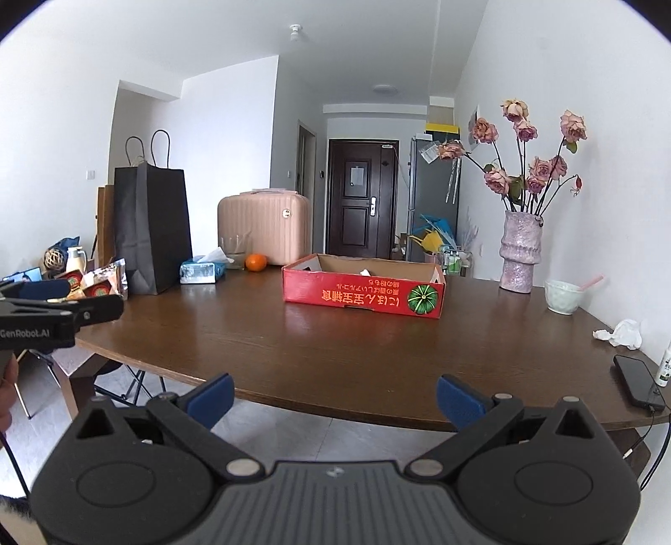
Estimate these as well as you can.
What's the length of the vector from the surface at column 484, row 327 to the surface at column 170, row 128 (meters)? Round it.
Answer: About 4.1 m, straight-line.
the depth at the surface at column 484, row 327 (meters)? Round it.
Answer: The depth is 0.5 m.
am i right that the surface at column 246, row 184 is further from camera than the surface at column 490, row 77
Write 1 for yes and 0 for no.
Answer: 1
